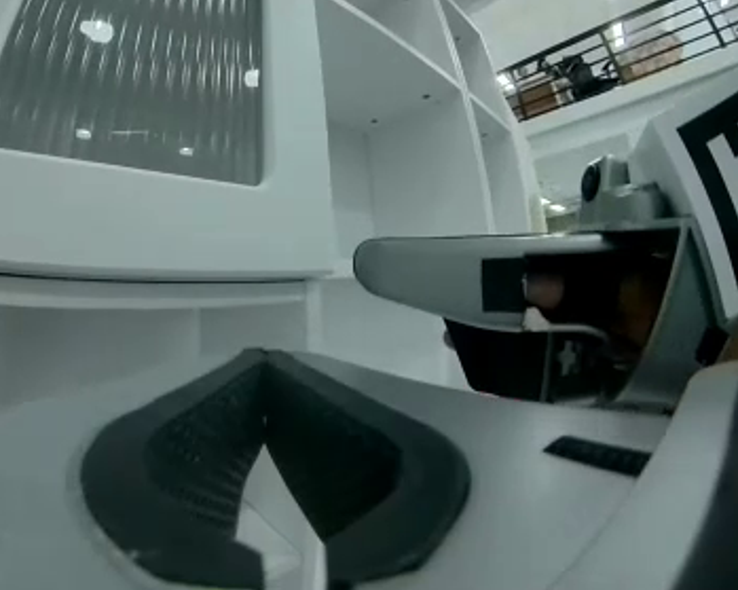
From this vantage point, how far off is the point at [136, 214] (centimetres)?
The point at [136, 214] sits about 13.2 centimetres away.

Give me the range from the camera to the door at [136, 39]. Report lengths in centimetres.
The depth is 11.8 centimetres.

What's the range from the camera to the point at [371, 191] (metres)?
That's 0.677 metres.

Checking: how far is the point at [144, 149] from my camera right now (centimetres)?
About 13.7 centimetres from the camera.

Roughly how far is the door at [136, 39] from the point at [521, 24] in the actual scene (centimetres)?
~563.8 centimetres

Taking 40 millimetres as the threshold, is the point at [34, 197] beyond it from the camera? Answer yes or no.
Yes.

